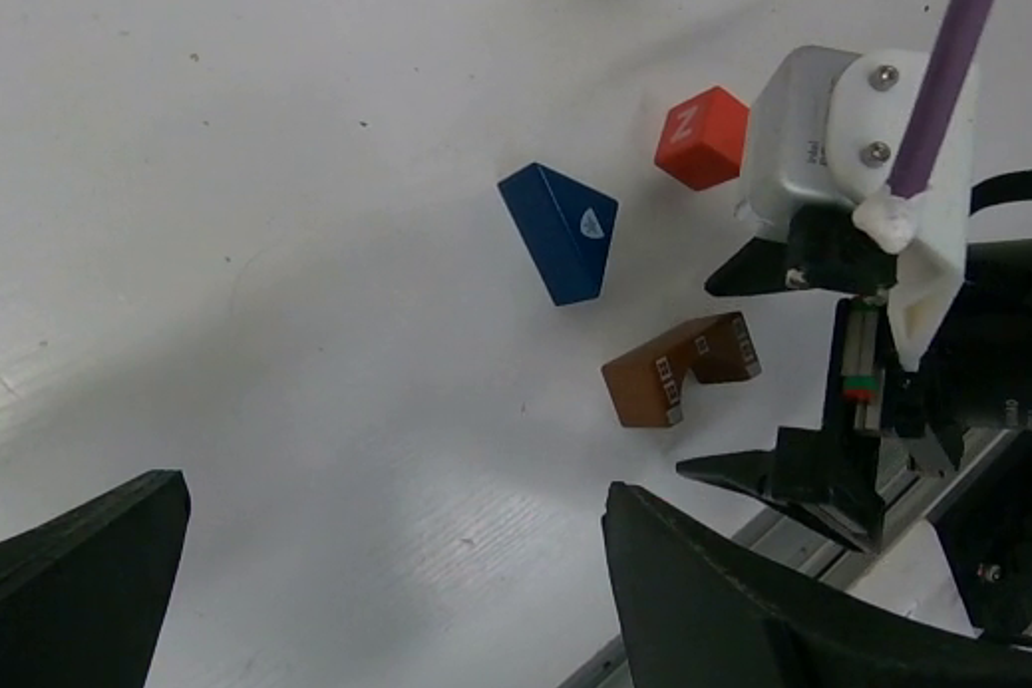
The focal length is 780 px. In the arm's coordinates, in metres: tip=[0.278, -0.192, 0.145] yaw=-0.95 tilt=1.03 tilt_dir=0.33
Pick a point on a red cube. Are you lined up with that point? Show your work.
Red cube: at (702, 142)
Going straight down, the gripper lands at: (239, 483)
Offset right in the image ≈ 0.184 m
Offset up in the image ≈ 0.144 m
Image right, in the arm's axes = (cos(yaw), sin(yaw)) = (cos(-0.95), sin(-0.95)) = (0.582, -0.813)
Image up, in the arm's axes = (-sin(yaw), cos(yaw)) = (0.813, 0.582)
Move = offset right * image right + offset up * image up = 0.184 * (0.582, -0.813) + 0.144 * (0.813, 0.582) = (0.224, -0.066) m
Goal = tip + move = (0.278, -0.192) + (0.224, -0.066) = (0.502, -0.258) m
Distance to move = sqrt(0.224^2 + (-0.066)^2) = 0.234 m
Lined up (within 0.02 m)? 0.234 >= 0.02, so no
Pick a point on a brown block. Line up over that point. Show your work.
Brown block: at (710, 346)
Going straight down, the gripper lands at: (239, 483)
Offset right in the image ≈ 0.192 m
Offset up in the image ≈ 0.057 m
Image right, in the arm's axes = (cos(yaw), sin(yaw)) = (cos(-0.95), sin(-0.95)) = (0.582, -0.813)
Image up, in the arm's axes = (-sin(yaw), cos(yaw)) = (0.813, 0.582)
Move = offset right * image right + offset up * image up = 0.192 * (0.582, -0.813) + 0.057 * (0.813, 0.582) = (0.158, -0.123) m
Goal = tip + move = (0.278, -0.192) + (0.158, -0.123) = (0.436, -0.315) m
Distance to move = sqrt(0.158^2 + (-0.123)^2) = 0.200 m
Lined up already (within 0.02 m)? 0.200 >= 0.02, so no
